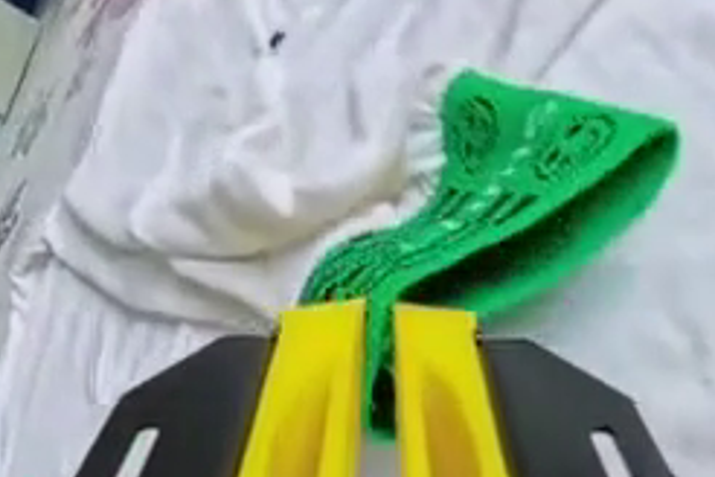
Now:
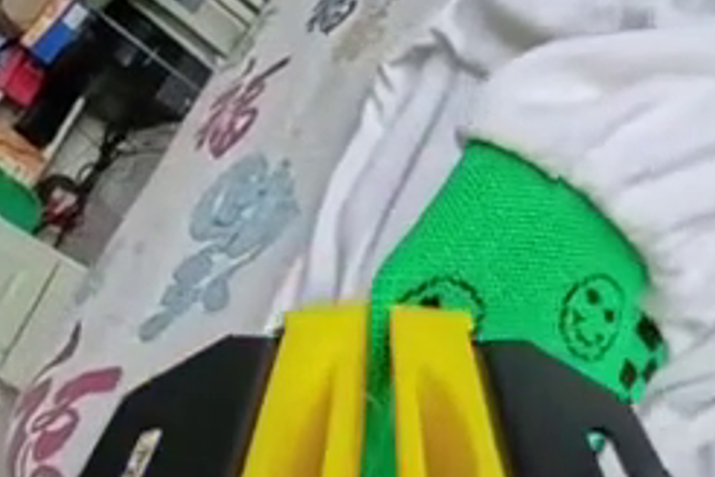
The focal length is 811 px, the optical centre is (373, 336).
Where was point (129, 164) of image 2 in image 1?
out of view
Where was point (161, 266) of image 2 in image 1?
out of view
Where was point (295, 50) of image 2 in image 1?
out of view
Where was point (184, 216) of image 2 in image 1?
out of view
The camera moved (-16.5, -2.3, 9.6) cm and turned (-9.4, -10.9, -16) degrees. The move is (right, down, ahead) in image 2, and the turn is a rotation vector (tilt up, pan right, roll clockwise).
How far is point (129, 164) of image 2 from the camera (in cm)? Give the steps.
In image 1: out of view, so can't triangulate
Estimated depth ≈ 318.9 cm
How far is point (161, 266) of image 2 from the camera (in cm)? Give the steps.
In image 1: out of view, so can't triangulate
Estimated depth ≈ 87.0 cm
